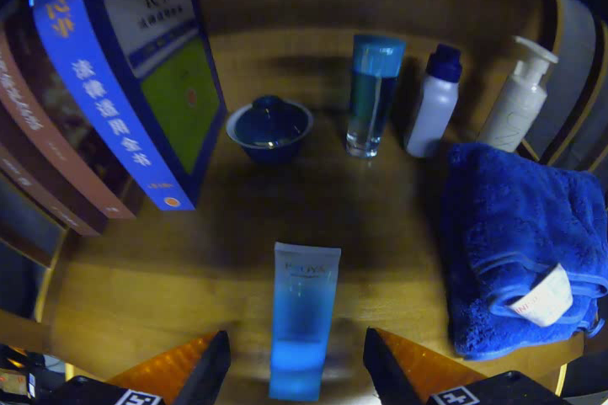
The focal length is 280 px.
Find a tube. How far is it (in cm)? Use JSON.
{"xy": [302, 318], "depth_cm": 14.8}
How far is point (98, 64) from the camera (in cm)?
9.5
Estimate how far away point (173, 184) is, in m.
0.207
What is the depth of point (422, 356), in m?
0.104
